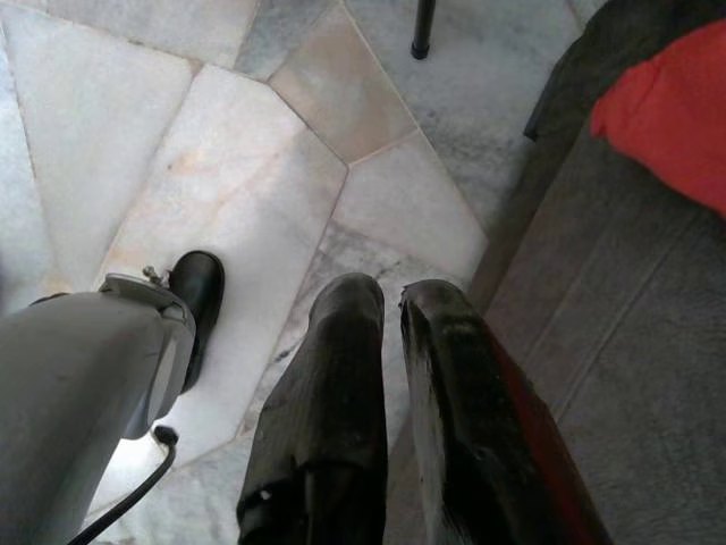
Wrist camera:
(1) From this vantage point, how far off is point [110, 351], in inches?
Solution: The depth is 8.4 in.
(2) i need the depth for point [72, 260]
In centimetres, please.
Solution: Point [72, 260] sits about 59.8 cm away.
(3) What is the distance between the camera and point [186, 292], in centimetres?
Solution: Maybe 60.5 cm.
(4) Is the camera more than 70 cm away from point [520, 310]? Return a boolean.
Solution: false
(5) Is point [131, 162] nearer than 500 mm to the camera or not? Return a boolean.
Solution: false
